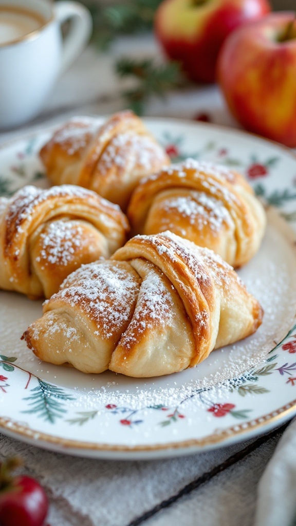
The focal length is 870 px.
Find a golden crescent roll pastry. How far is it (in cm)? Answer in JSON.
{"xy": [144, 310], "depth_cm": 38.4}
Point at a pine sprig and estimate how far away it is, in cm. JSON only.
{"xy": [147, 80], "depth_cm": 62.0}
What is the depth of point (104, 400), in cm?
37.9
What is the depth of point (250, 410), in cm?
36.1
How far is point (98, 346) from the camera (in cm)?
38.6
